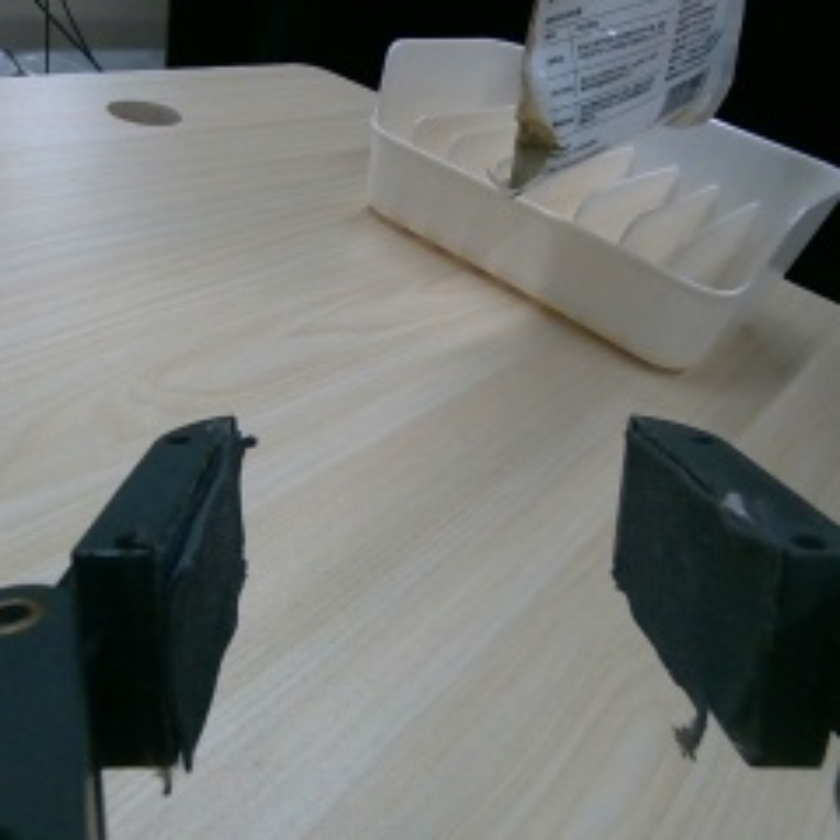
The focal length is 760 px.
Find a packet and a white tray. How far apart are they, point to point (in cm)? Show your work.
Packet: at (631, 61), depth: about 31.0 cm
White tray: at (596, 250), depth: about 36.0 cm
Offset in the image plane: about 6.7 cm
Depth offset = 36.0 - 31.0 = 5.0 cm
Total distance = sqrt(offset in the image plane^2 + depth offset^2) = sqrt(6.7^2 + 5.0^2) = 8.4 cm
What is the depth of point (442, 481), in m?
0.277
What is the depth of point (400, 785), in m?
0.183
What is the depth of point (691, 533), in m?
0.084
